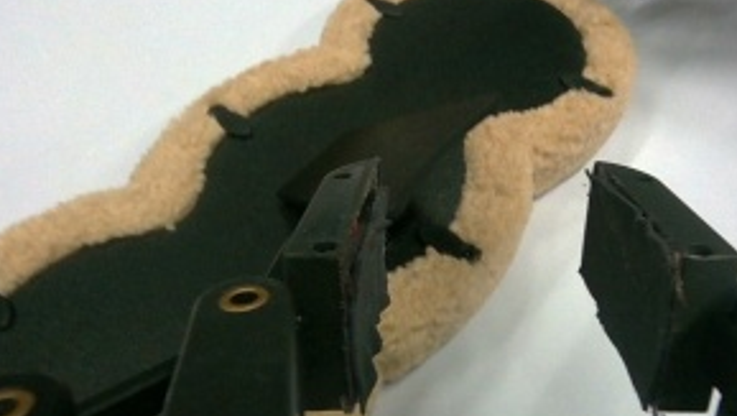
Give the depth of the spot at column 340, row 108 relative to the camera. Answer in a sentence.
The estimated depth of the spot at column 340, row 108 from the camera is 8.3 inches.
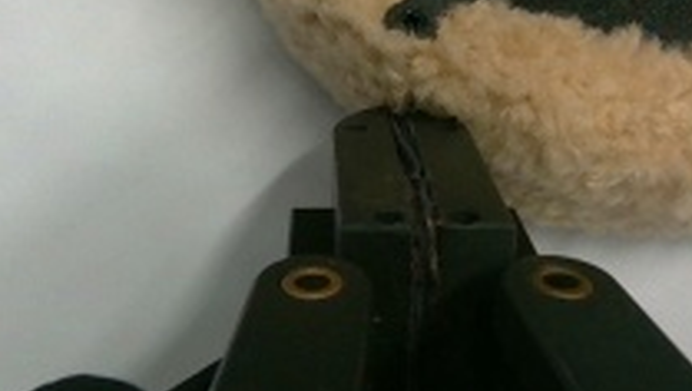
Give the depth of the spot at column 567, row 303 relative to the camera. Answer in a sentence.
The estimated depth of the spot at column 567, row 303 from the camera is 2.8 inches.
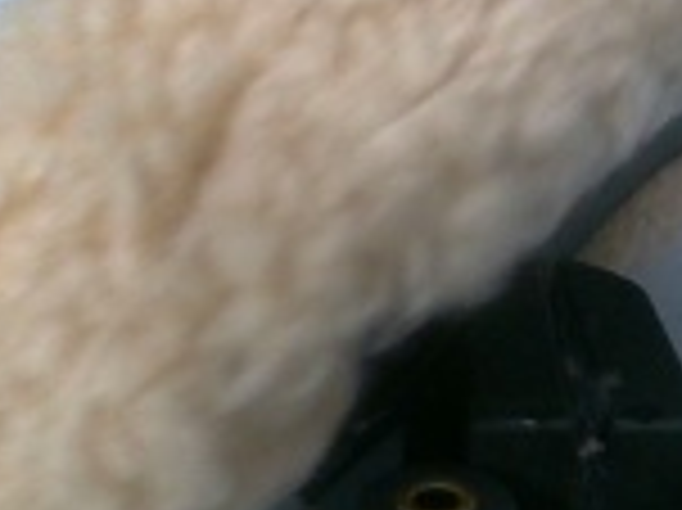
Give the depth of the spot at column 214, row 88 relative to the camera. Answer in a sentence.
The estimated depth of the spot at column 214, row 88 from the camera is 3.2 inches.
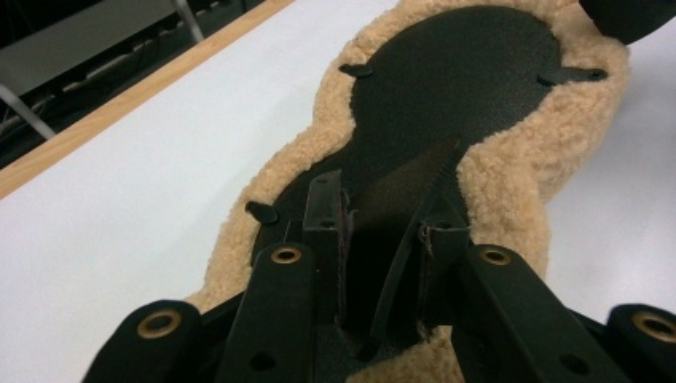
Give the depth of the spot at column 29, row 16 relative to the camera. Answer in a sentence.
The estimated depth of the spot at column 29, row 16 from the camera is 55.0 inches.
